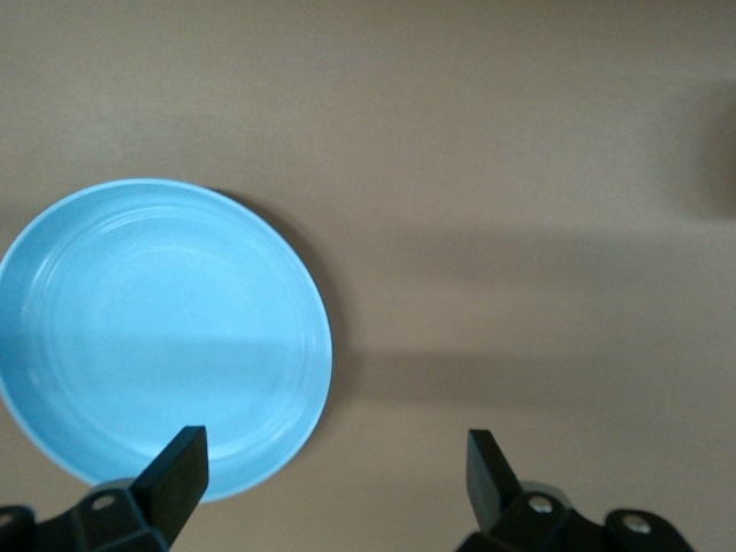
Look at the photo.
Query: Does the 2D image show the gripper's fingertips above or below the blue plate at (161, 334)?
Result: In the 2D image, the gripper's fingertips are below the blue plate at (161, 334).
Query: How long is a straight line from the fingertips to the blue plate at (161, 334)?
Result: About 16.4 cm from the blue plate at (161, 334).
